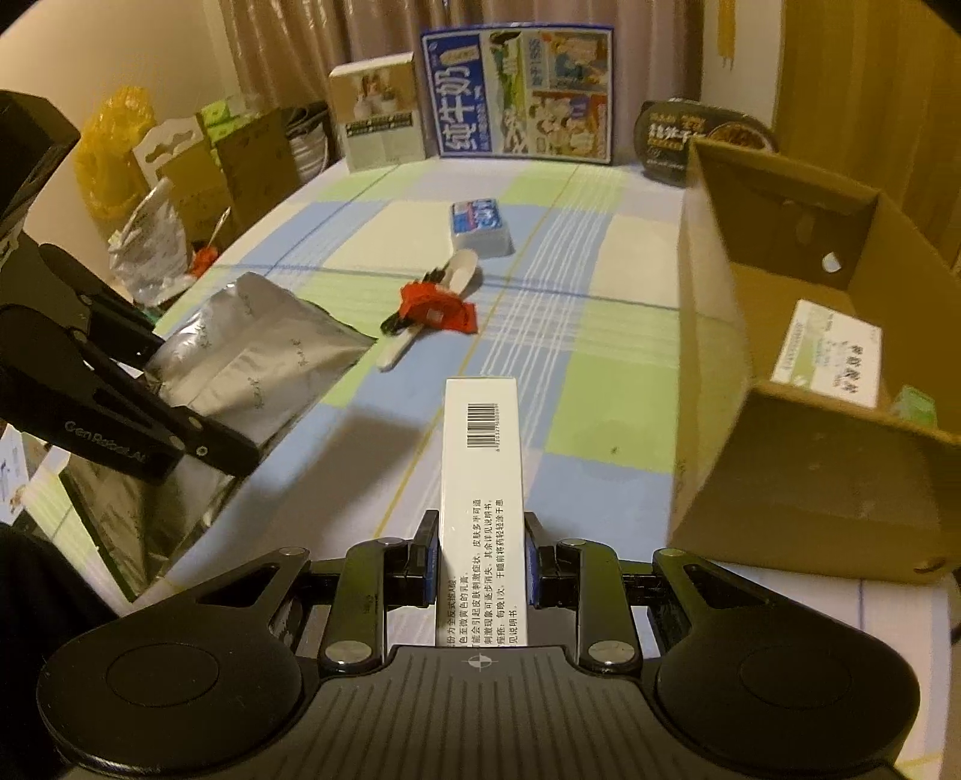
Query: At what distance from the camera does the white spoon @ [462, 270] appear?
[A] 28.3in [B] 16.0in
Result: [B] 16.0in
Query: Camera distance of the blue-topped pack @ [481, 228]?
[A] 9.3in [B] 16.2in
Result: [B] 16.2in
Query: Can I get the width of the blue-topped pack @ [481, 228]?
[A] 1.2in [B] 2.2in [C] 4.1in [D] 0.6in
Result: [B] 2.2in
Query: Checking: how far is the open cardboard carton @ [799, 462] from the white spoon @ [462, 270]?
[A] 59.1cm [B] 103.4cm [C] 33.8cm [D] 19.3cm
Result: [C] 33.8cm
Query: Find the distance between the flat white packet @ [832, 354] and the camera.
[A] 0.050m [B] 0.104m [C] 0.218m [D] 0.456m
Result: [C] 0.218m
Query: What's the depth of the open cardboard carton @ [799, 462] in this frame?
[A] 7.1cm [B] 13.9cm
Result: [B] 13.9cm
